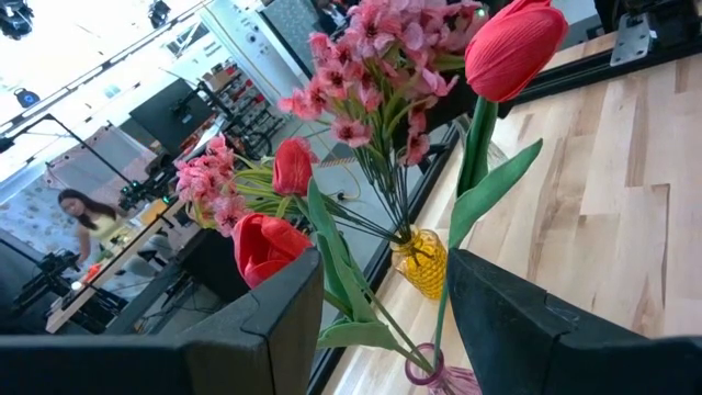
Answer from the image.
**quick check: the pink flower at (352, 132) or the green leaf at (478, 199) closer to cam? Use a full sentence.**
Of the two, the pink flower at (352, 132) and the green leaf at (478, 199), the one nearest the camera is the green leaf.

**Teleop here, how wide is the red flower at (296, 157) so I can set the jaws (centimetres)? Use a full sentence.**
The span of the red flower at (296, 157) from edge to edge is 3.0cm.

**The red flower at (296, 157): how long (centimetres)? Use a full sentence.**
End to end, the red flower at (296, 157) spans about 4.8cm.

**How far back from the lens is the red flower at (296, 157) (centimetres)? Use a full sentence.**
The red flower at (296, 157) sits 27.1cm from the camera.

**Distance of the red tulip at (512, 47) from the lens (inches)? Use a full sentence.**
Seen from the camera, the red tulip at (512, 47) lies at a depth of 5.5in.

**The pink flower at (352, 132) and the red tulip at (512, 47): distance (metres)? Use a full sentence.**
The red tulip at (512, 47) lies at a distance from the pink flower at (352, 132) of about 0.162m.

